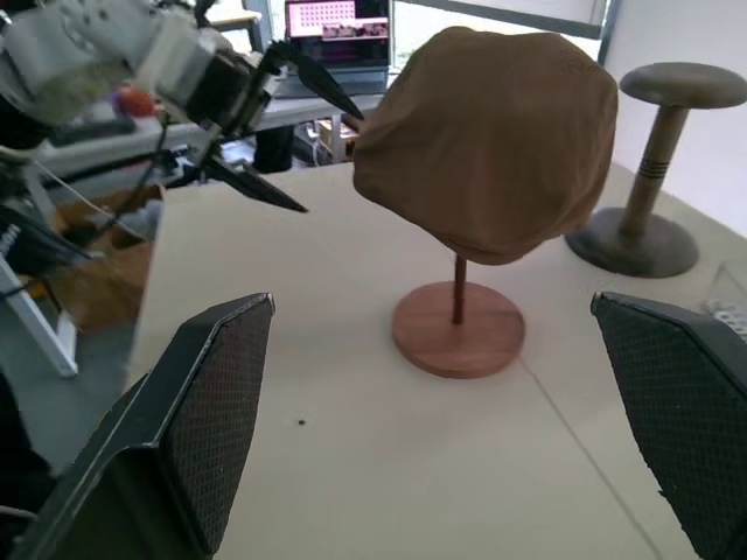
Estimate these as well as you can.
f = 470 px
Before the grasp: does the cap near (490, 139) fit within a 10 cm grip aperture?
no

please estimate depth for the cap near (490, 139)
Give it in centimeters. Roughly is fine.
Looking through the camera, the cap near (490, 139) is about 33 cm away.

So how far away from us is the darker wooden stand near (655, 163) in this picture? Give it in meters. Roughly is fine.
The darker wooden stand near (655, 163) has a depth from the camera of 0.55 m.

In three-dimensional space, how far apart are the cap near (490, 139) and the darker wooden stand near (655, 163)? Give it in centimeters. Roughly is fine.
A straight line from the cap near (490, 139) to the darker wooden stand near (655, 163) would be 34 cm long.

